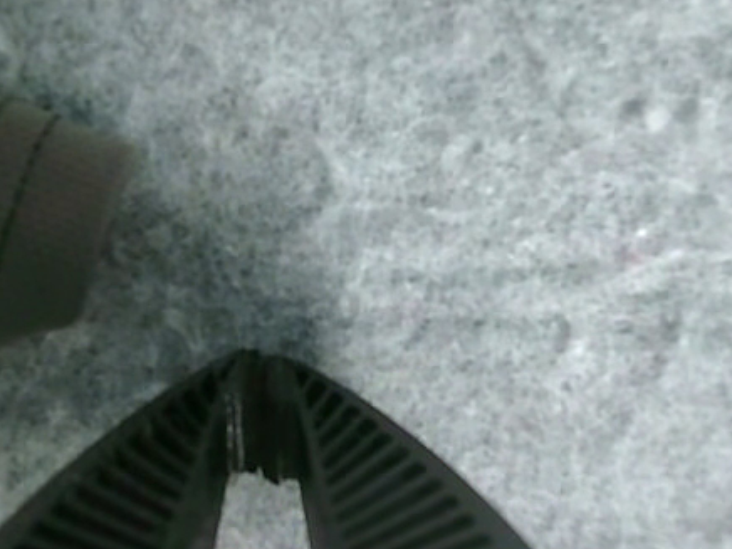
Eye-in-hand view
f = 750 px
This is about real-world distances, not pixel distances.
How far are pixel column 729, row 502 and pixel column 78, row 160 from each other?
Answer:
12.3 centimeters
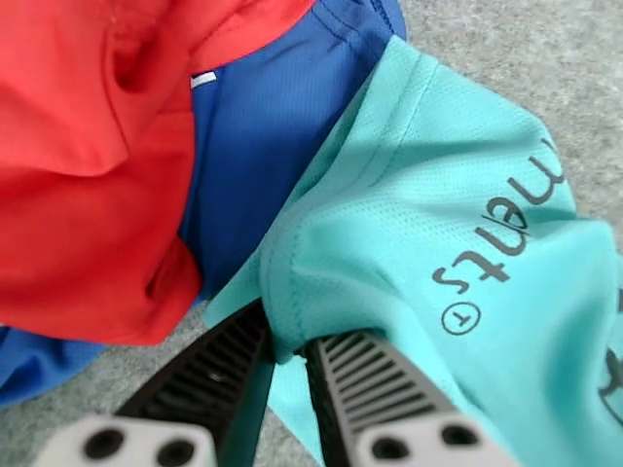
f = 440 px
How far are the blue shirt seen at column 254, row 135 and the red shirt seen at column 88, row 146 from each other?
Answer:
5.8 centimeters
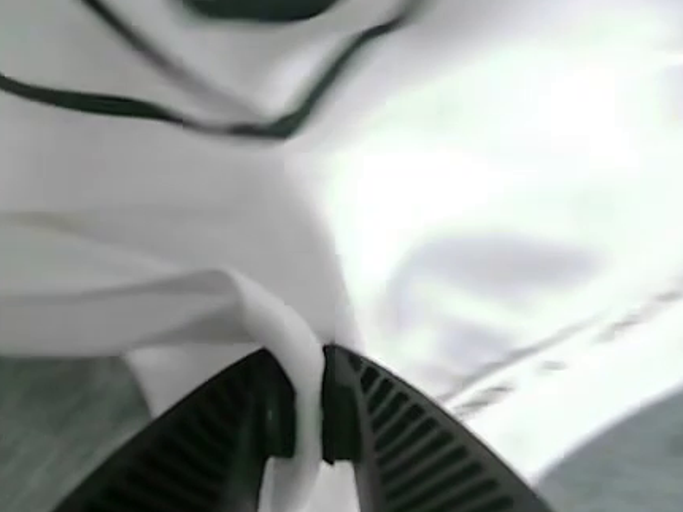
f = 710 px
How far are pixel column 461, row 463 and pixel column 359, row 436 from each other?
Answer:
1.7 centimeters
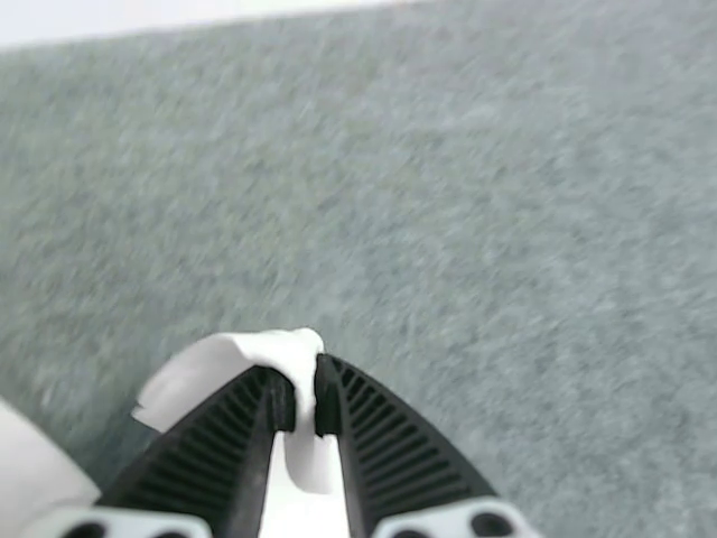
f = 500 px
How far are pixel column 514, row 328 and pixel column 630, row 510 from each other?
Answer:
8.3 centimeters
